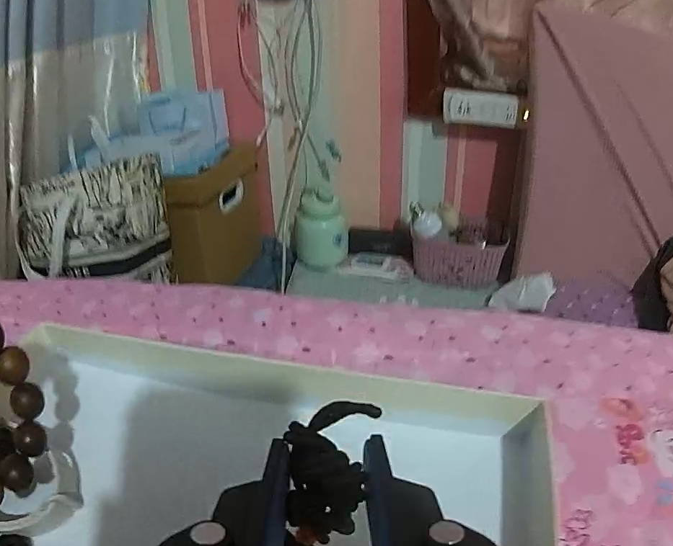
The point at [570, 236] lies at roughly 74.5cm from the camera.
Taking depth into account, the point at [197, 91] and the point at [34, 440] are 86.6cm apart.
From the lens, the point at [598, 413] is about 22.0cm away.
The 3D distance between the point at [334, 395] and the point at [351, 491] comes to 13.5cm.
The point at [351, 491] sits 9.8cm from the camera.
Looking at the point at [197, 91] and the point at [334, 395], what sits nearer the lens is the point at [334, 395].
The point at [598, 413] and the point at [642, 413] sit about 3.3cm from each other.
